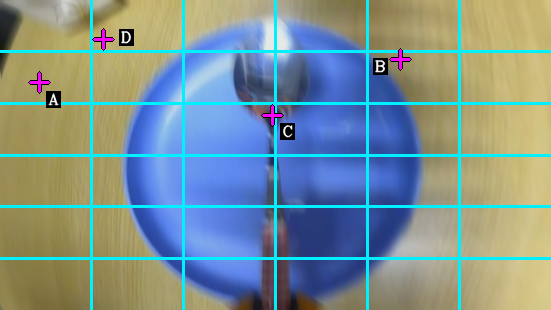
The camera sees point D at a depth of 283 millimetres.
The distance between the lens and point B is 221 millimetres.
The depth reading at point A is 301 millimetres.
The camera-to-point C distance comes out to 168 millimetres.
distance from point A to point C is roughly 318 millimetres
